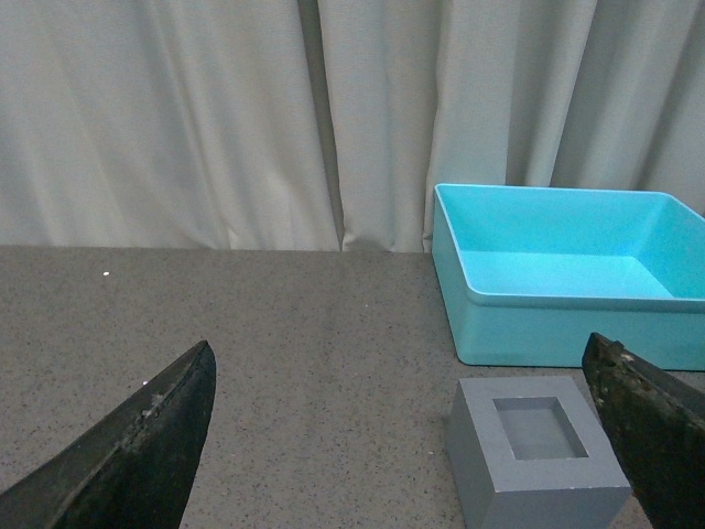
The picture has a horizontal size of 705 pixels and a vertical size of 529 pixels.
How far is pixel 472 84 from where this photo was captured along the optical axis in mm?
506

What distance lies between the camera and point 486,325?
41.8 cm

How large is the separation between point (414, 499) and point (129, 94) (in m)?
0.526

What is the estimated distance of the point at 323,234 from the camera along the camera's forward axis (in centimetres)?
62.9

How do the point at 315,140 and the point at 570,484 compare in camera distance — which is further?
the point at 315,140

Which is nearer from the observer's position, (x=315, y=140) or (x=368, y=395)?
(x=368, y=395)

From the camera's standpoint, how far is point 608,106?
552 millimetres

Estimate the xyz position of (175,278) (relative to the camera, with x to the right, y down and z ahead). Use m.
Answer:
(-0.233, 0.009, 0.582)

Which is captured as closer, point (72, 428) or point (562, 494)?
point (562, 494)

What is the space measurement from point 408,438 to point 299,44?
427mm

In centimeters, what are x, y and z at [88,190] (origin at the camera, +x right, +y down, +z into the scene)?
(-35.8, -11.0, 59.4)

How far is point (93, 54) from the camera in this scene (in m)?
0.488

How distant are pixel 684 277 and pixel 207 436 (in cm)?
59.2

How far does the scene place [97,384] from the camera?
0.430 m

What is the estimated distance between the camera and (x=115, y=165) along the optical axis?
1.851ft

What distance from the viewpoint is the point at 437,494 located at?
346 millimetres

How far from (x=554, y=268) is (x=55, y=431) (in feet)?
2.020
